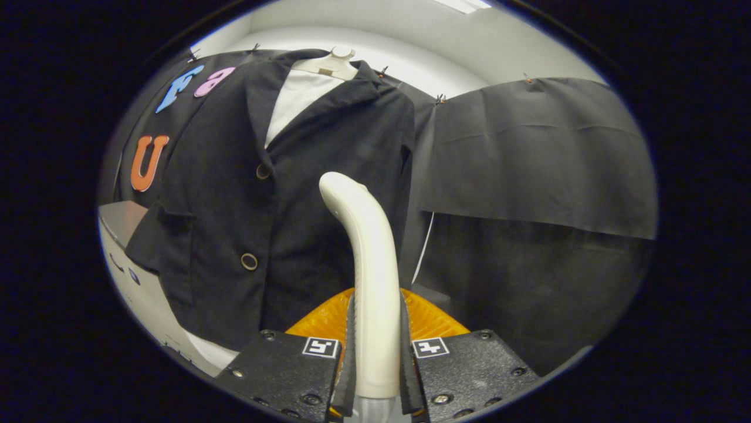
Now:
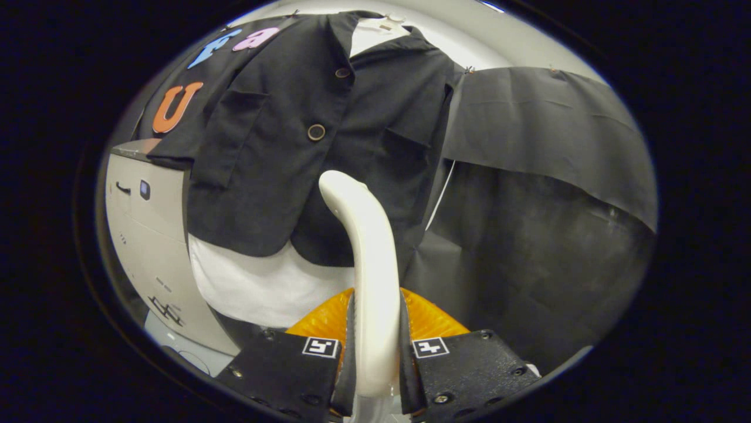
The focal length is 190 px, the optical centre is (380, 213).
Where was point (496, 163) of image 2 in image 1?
[476, 211]
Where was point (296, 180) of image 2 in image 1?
[244, 302]
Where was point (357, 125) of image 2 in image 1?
[286, 241]
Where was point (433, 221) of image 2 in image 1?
[418, 275]
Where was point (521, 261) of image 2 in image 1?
[513, 309]
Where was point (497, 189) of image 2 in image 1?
[481, 240]
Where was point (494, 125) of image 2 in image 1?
[470, 166]
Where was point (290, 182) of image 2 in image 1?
[240, 304]
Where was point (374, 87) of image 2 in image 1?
[298, 183]
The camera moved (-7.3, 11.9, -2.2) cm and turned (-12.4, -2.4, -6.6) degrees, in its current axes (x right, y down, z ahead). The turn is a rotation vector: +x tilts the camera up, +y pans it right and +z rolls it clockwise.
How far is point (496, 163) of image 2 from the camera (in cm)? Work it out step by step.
Match in image 1: (476, 211)
Lens distortion: too large to triangulate
Estimated depth ~ 57.7 cm
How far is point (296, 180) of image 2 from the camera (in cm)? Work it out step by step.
Match in image 1: (244, 302)
Lens distortion: too large to triangulate
Estimated depth ~ 21.9 cm
